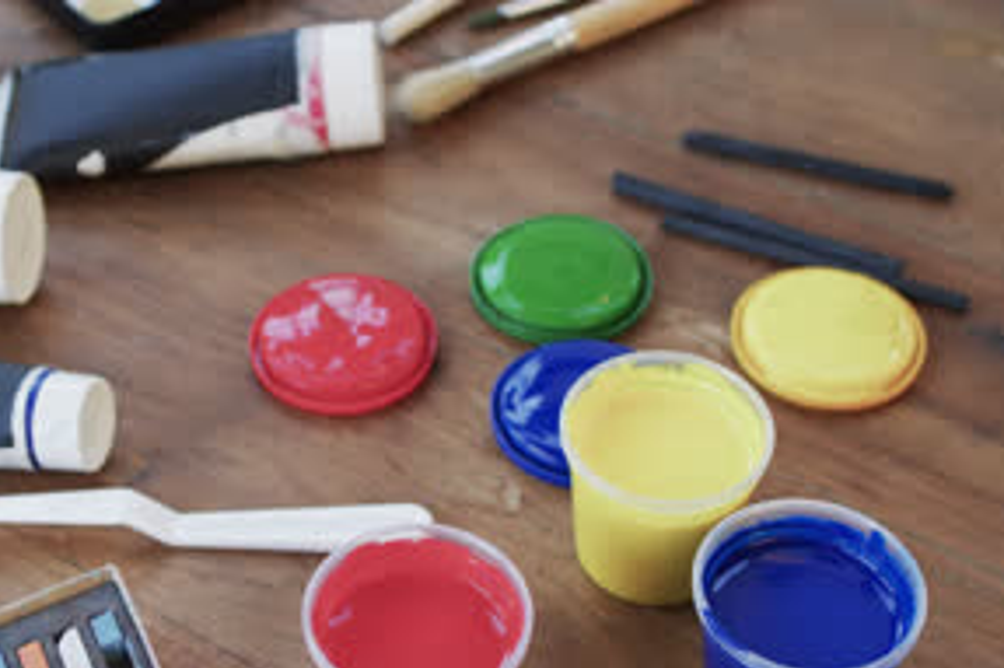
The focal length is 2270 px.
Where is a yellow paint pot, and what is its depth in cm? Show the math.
Location: (659, 466)
Opposite edges: (617, 596), (690, 354)
Size in pixels = sqrt((690 - 617)**2 + (596 - 354)**2) = 253 px
Actual size ~ 6.6 cm
Distance = focal length * actual size / size in pixels = 2270 * 6.6 / 253 = 59.2 cm
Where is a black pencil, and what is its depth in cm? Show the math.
Location: (806, 260)
Opposite edges: (662, 218), (967, 306)
Size in pixels = sqrt((967 - 662)**2 + (306 - 218)**2) = 317 px
Actual size ~ 9.5 cm
Distance = focal length * actual size / size in pixels = 2270 * 9.5 / 317 = 68.0 cm
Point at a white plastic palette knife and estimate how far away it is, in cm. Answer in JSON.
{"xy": [187, 526], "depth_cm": 63.1}
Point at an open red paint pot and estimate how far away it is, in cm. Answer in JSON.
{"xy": [418, 652], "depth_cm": 56.4}
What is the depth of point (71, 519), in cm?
63.6
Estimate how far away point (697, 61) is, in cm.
74.2
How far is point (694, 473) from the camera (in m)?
0.59
